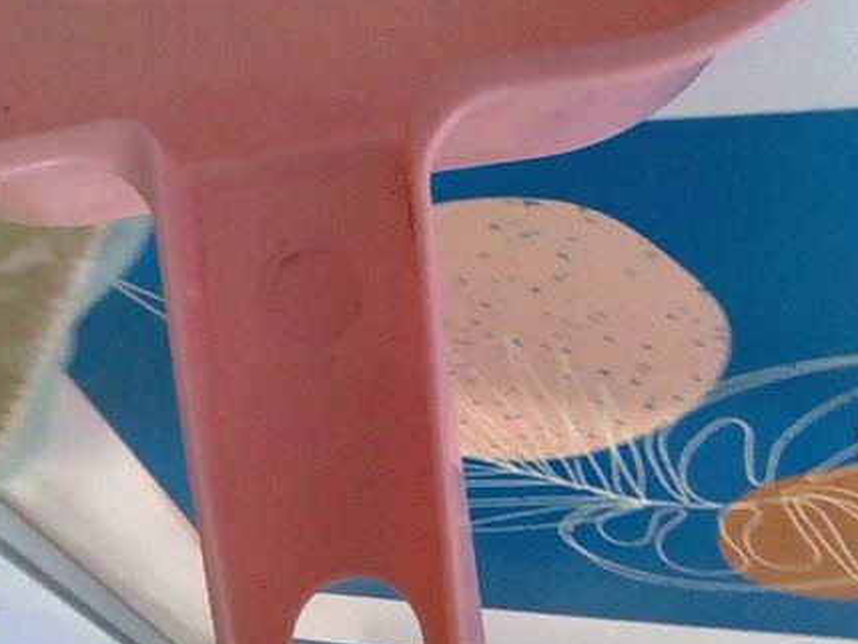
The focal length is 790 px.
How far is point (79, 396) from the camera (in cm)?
42.2
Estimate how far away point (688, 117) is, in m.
0.23
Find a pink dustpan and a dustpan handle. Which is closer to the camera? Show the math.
Pink dustpan: pixel (267, 89), depth ≈ 10.6 cm
Dustpan handle: pixel (325, 462), depth ≈ 7.5 cm
Compare the depths: 7.5 < 10.6
Closer: dustpan handle
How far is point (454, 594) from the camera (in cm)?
7.4
